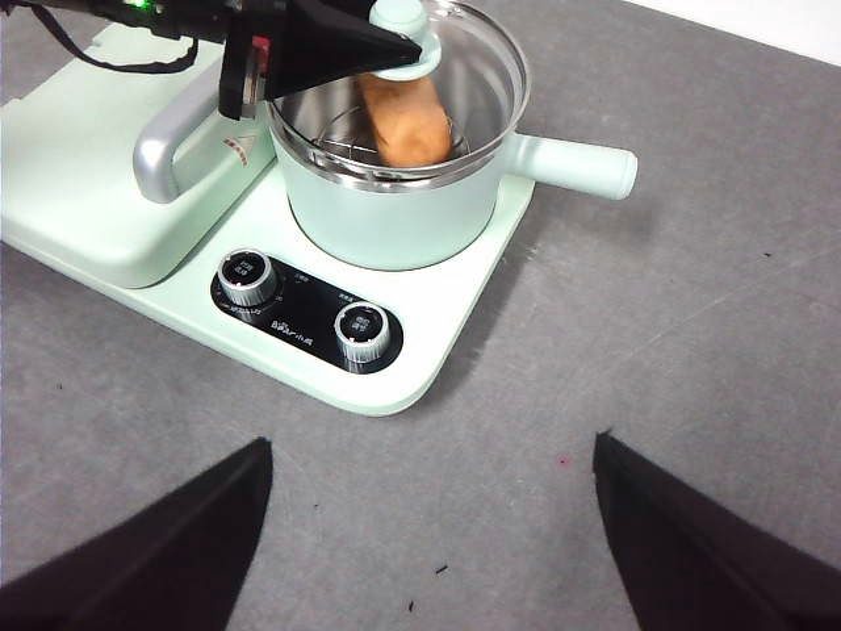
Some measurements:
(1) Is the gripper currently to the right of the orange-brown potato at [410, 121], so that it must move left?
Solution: yes
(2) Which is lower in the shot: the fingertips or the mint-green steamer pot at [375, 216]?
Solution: The fingertips are lower in the shot.
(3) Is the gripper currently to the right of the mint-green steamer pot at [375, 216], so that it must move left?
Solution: yes
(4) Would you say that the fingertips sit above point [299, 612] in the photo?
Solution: Yes.
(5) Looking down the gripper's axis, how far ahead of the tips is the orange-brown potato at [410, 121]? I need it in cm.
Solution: Approx. 27.5 centimetres.
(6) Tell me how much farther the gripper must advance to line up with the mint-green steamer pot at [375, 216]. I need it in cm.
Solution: The mint-green steamer pot at [375, 216] is 24.6 centimetres ahead.
